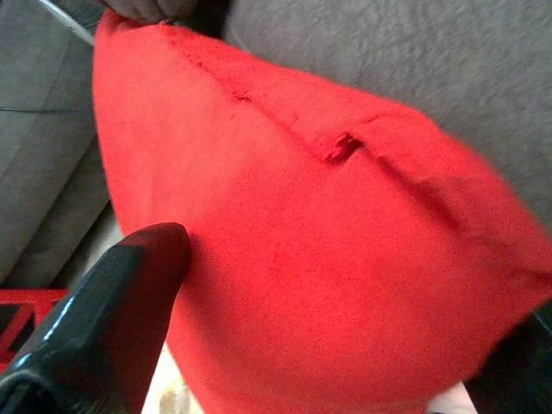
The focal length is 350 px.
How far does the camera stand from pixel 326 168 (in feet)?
0.242

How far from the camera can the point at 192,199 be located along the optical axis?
0.352 ft

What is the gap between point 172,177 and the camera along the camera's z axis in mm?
121

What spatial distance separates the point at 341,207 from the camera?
70 mm

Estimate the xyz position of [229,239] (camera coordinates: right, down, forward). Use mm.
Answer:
(-12, 10, 91)

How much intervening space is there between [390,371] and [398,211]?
30mm

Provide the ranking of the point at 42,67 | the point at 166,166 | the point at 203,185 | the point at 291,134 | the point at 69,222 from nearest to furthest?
the point at 291,134
the point at 203,185
the point at 166,166
the point at 42,67
the point at 69,222

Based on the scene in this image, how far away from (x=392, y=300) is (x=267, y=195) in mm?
37

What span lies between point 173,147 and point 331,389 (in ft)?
0.301

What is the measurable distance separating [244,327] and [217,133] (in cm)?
5.6

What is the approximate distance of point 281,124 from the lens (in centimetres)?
8.6

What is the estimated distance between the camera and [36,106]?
715mm

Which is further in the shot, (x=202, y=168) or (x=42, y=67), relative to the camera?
(x=42, y=67)

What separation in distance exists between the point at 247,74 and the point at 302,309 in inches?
2.99

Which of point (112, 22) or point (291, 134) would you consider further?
point (112, 22)

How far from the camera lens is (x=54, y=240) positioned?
2.985 feet

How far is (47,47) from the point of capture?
2.231 feet

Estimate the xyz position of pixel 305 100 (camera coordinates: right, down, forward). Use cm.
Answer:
(0.8, -2.5, 8.6)

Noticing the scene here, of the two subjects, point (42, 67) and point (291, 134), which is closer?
point (291, 134)

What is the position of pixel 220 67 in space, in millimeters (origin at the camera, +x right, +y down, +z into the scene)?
(-20, -49, 126)

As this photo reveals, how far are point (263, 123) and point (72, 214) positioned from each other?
3.152 feet

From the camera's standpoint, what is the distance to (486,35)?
0.093 m

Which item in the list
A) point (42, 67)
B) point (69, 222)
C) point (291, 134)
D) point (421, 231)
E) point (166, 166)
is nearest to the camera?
point (421, 231)
